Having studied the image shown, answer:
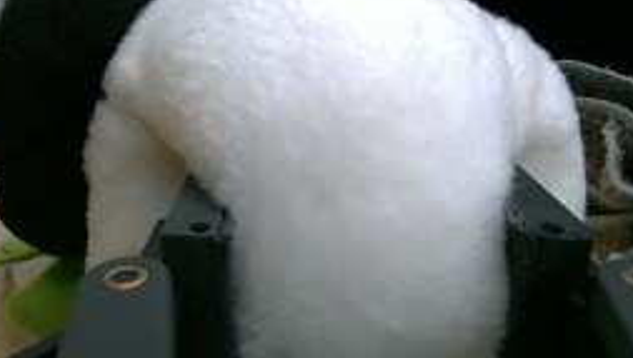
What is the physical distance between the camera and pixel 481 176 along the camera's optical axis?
0.277ft

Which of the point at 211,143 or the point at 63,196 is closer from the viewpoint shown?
the point at 211,143

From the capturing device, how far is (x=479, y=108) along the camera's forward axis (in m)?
0.086

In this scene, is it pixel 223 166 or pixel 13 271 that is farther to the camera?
pixel 13 271

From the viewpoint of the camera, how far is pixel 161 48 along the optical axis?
0.085 meters

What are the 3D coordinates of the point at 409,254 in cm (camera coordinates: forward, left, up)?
(7.9, -1.3, -1.1)

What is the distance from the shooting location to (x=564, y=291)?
0.259ft

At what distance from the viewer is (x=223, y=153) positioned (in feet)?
0.269

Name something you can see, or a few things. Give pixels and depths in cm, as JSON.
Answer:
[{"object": "green felt leaf", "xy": [46, 299], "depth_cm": 20.0}, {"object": "panda", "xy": [329, 131], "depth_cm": 8.0}]

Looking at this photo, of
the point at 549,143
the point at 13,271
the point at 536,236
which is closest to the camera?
the point at 536,236

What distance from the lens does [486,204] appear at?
84 mm

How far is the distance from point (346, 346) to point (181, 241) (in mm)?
29

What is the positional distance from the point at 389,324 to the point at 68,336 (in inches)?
1.71

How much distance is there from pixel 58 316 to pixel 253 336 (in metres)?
0.145

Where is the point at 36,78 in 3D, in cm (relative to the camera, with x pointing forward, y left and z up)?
(10.6, 5.6, 2.0)

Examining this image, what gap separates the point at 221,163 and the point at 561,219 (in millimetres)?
52

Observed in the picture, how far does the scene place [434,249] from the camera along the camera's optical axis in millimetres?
80

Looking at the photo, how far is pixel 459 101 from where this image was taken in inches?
3.32
